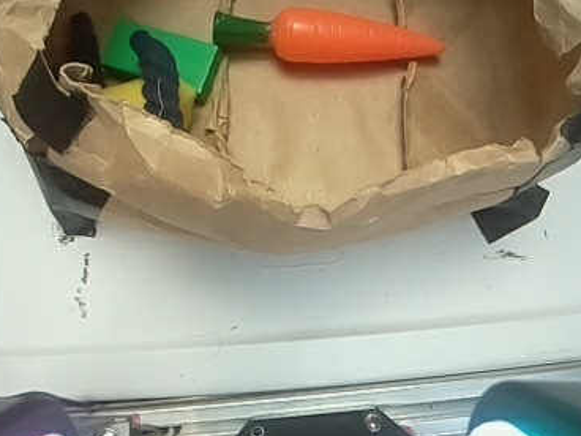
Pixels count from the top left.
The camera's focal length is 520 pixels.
Q1. Looking at this photo, what's the depth of the carrot seen at [352, 37]? Don't guess: give skip if it isn't shown.
A1. That's 0.284 m.

Q2. How far apart are the surface at [292, 362] and the surface at [554, 179] in real space, point to point?
A2. It's about 0.181 m.

Q3. Let me know whether the surface at [144, 330] is farther from the camera than 0.59 m.
A3. no

